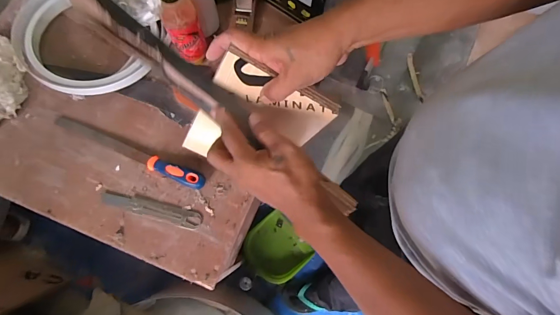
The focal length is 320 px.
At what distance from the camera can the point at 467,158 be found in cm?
26.6

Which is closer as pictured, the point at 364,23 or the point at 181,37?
the point at 364,23

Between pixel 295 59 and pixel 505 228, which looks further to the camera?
pixel 295 59

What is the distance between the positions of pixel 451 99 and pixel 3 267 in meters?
1.42

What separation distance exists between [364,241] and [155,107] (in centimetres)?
44.2

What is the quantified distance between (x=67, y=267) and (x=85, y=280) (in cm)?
8.0

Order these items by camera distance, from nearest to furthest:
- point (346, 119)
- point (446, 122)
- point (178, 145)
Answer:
point (446, 122) < point (178, 145) < point (346, 119)

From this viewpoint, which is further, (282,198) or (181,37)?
(181,37)

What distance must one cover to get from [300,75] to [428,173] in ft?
0.52

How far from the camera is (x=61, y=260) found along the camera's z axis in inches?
47.62

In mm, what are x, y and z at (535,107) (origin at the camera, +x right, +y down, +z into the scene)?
(169, -33, 215)

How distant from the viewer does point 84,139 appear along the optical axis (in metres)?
0.56

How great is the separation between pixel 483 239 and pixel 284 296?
108.0 cm

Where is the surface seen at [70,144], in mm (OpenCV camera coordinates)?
(-361, -22, 560)

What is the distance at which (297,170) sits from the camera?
34.6 centimetres

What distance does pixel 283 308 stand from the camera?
1.22 m

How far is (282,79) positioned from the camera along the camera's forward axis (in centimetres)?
35.2

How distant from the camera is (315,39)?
0.33 m

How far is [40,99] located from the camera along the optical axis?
59.5 cm

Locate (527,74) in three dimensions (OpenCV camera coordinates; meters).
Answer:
(0.176, -0.059, 0.231)

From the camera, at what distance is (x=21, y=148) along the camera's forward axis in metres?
0.57

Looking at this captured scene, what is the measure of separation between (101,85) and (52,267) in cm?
95.2

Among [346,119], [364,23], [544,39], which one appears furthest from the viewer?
[346,119]
